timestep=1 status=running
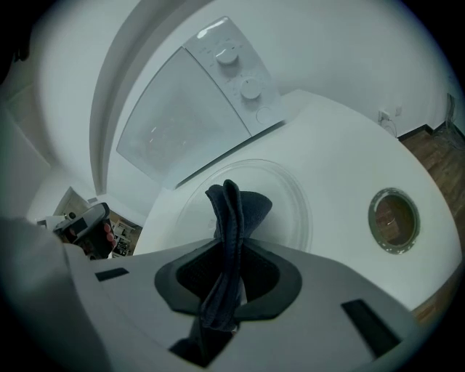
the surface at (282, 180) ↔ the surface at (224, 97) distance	192 mm.
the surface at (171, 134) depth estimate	241 mm.
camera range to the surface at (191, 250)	79 mm.
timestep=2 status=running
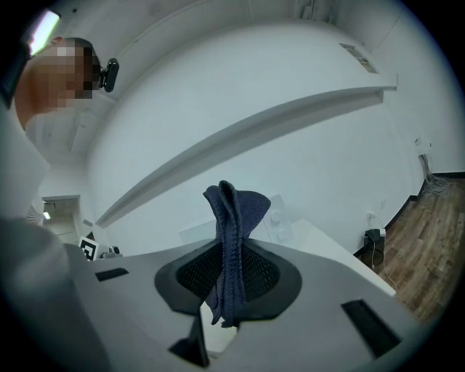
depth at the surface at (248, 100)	631 mm.
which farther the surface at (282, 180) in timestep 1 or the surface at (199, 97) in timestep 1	The surface at (199, 97) in timestep 1.
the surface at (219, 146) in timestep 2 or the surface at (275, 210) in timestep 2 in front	The surface at (275, 210) in timestep 2.
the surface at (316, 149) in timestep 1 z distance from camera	147 mm.
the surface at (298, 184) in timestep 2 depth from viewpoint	725 mm.
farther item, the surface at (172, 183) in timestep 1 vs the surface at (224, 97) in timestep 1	The surface at (172, 183) in timestep 1.
